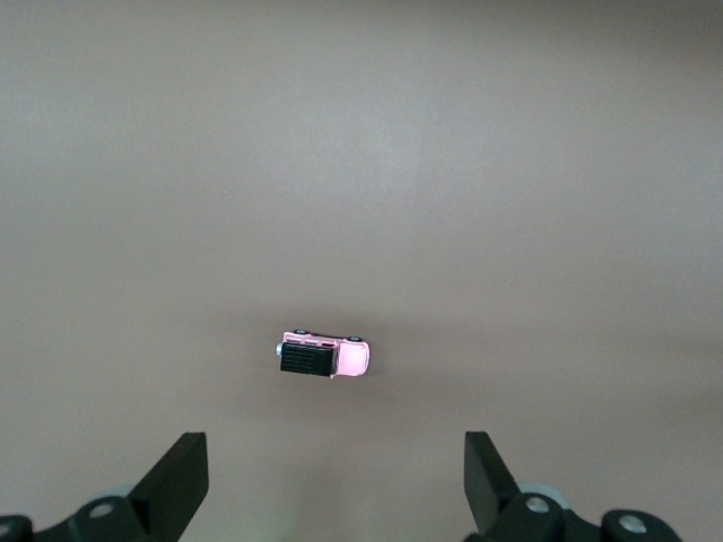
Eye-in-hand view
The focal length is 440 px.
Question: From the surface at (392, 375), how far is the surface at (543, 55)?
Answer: ~496 mm

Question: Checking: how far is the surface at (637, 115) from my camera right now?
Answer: ~596 mm

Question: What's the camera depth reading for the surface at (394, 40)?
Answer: ~593 mm

